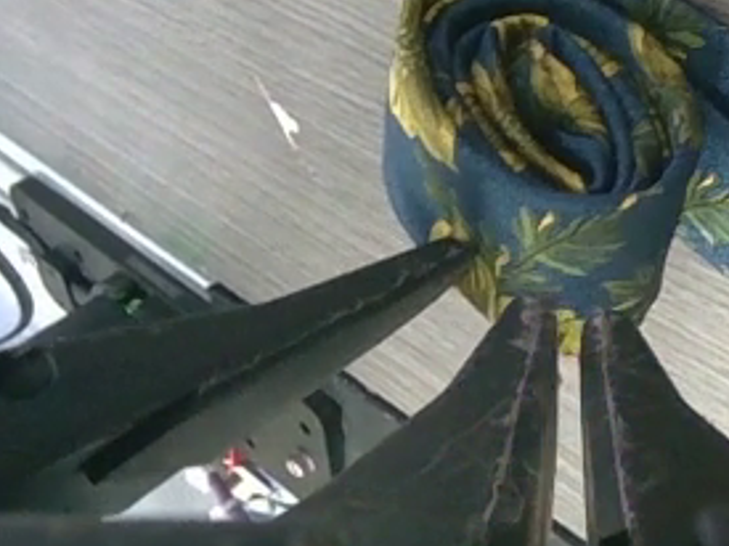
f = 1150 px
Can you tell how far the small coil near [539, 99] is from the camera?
~0.194 m

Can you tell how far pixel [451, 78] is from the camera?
~0.193 m

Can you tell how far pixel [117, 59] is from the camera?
~0.399 m

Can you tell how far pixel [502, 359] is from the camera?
~0.120 m

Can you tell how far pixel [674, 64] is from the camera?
~0.193 m

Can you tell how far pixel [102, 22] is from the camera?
~0.391 m

